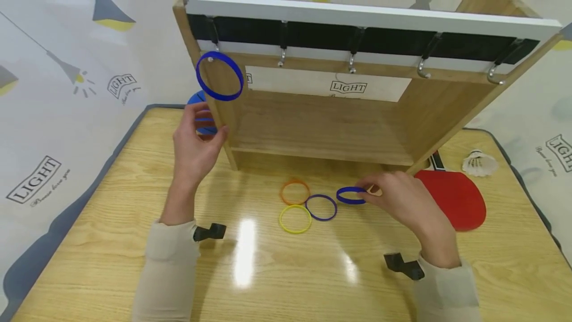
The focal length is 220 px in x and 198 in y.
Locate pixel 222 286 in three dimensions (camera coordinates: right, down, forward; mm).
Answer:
(-113, 249, 403)

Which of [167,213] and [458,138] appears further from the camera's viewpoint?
[458,138]

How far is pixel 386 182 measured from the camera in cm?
34.4

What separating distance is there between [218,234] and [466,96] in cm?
45.0

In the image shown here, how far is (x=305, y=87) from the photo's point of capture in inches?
23.06

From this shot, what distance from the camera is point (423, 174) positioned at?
0.513m

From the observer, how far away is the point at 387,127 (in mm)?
496

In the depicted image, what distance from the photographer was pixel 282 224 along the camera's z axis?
0.467 meters

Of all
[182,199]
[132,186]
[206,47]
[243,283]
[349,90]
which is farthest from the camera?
[349,90]

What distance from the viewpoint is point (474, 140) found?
616 millimetres

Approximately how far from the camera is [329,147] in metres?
0.464

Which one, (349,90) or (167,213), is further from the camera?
(349,90)

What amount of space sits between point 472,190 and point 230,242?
0.532 metres

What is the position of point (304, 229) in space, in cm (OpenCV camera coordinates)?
(3.9, 15.6, 46.3)

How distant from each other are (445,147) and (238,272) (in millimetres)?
603

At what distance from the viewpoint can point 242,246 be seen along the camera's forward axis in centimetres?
44.0

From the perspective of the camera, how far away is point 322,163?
0.564 meters

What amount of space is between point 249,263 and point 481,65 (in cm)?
47.5

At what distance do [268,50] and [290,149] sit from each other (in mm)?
229

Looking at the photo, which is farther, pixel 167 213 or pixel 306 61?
pixel 167 213

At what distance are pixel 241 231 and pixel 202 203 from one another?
0.383 feet

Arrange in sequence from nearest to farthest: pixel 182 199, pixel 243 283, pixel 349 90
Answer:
pixel 182 199, pixel 243 283, pixel 349 90

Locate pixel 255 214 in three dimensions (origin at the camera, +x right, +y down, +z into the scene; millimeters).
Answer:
(-64, 125, 477)
